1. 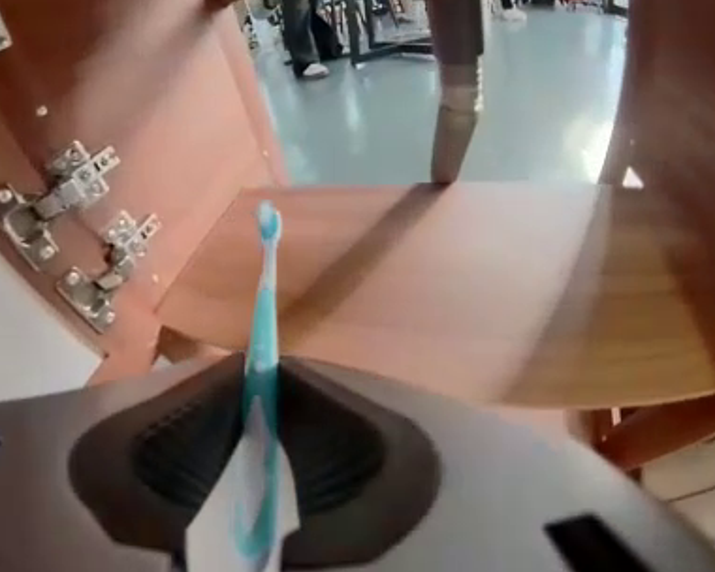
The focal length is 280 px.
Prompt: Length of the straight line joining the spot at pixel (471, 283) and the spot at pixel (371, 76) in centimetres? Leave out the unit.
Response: 129.8

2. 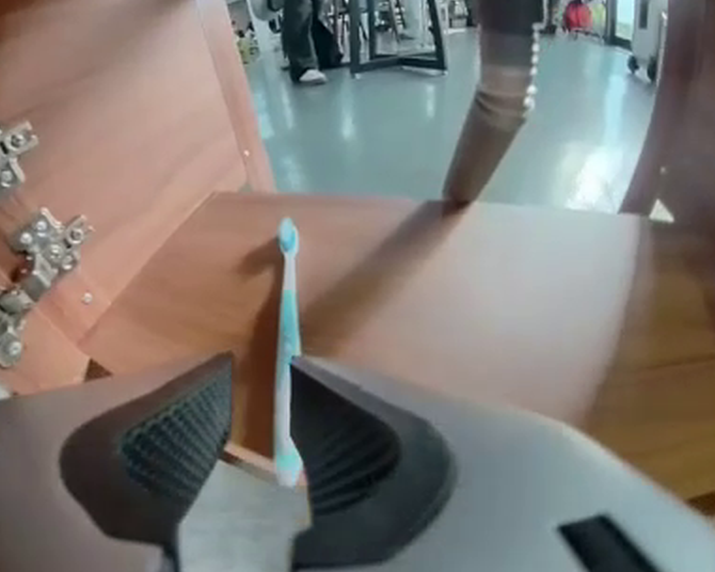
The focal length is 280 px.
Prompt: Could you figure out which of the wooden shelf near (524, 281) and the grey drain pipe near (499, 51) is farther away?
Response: wooden shelf

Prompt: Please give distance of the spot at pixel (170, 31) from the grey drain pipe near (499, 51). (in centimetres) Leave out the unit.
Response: 28.0

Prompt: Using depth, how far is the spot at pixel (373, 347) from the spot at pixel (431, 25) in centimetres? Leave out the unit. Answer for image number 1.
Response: 22.8

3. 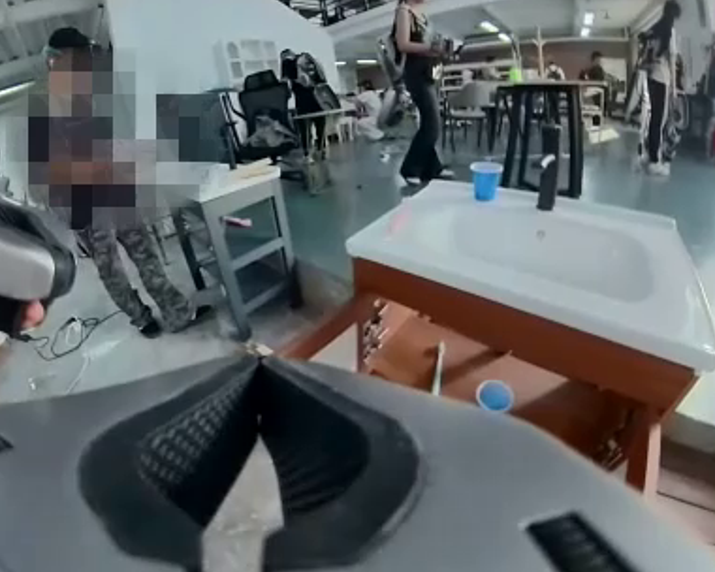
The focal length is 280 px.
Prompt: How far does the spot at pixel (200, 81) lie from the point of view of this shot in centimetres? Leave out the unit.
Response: 252.3

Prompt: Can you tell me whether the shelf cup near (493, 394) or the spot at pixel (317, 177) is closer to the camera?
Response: shelf cup near (493, 394)

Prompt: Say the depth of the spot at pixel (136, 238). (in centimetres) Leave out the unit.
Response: 102.5

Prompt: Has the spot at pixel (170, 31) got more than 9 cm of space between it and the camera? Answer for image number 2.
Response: yes

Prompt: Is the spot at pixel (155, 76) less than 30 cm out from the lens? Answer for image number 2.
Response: yes

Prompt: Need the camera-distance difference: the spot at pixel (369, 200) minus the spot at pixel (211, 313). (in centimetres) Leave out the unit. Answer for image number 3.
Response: 58.8

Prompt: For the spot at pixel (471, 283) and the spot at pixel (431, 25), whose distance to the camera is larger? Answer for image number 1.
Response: spot at pixel (471, 283)

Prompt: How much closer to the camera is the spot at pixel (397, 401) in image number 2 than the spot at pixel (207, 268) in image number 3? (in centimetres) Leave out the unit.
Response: 155.8

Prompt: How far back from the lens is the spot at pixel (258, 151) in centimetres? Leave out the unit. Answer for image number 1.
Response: 38.3

